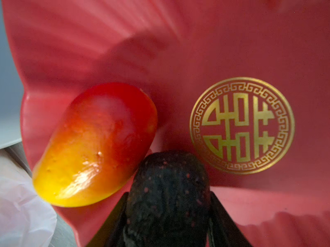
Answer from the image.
[request] What's the z-distance of the yellow-red mango located at (98, 145) from the camera?
[reply] around 6.6 cm
[request] Compute the depth of the red dish located at (299, 53) in camera coordinates.
[reply] around 6.5 cm
[request] How much distance separates the camera from the point at (235, 18)?
[reply] around 7.1 cm
[request] Estimate how far from the lens the dark avocado located at (168, 192) is.
[reply] around 6.3 cm
[request] I need to know if the point at (321, 44) is closer than 5 cm to the camera.
[reply] no
[request] Please tell me the depth of the point at (128, 144) as seen from the camera.
[reply] around 7.0 cm
[request] the camera and the point at (35, 91) less than 5 cm apart?
[reply] no
